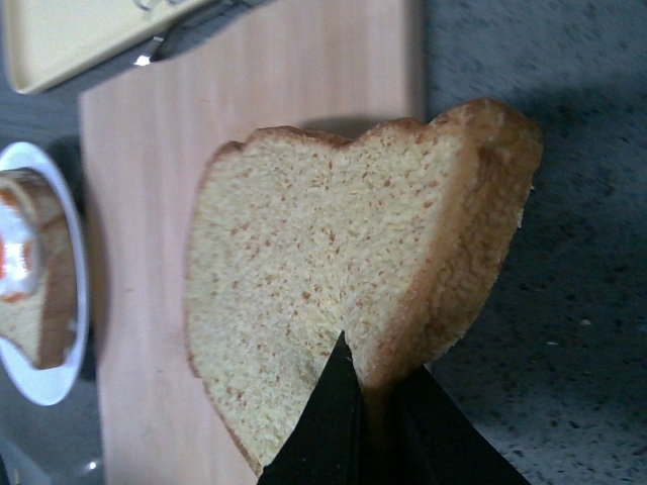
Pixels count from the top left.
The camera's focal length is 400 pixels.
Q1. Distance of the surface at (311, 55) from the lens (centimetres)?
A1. Around 15.9 cm.

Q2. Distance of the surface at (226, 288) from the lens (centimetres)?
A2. Around 16.3 cm.

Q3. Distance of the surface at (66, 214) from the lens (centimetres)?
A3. Around 28.2 cm.

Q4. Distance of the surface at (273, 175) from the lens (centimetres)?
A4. Around 15.0 cm.

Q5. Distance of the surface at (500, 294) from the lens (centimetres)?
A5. Around 13.8 cm.

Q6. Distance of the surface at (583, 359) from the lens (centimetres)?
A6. Around 12.5 cm.

